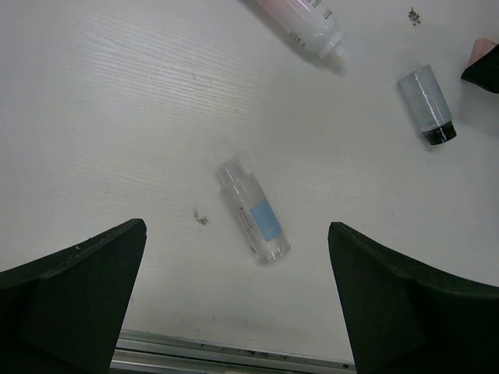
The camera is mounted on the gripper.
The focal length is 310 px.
Q: If this photo were rotated a quarter turn clockwise, would the blue label at (263, 216) end up above or below the black-capped vial at (419, 87)?
A: above
Q: Reading the photo left to right like a line of English text, do you come to the black-capped vial at (419, 87) before or after the photo's centre?
A: after
